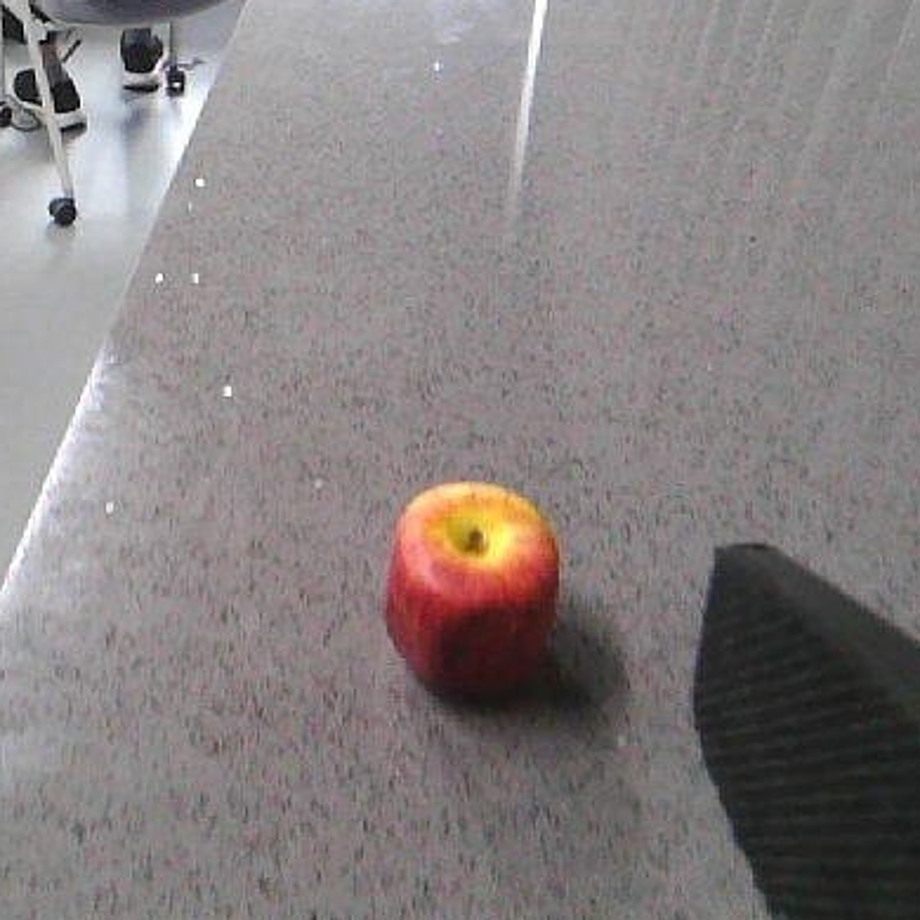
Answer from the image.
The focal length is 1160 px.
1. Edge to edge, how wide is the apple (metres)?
~0.063 m
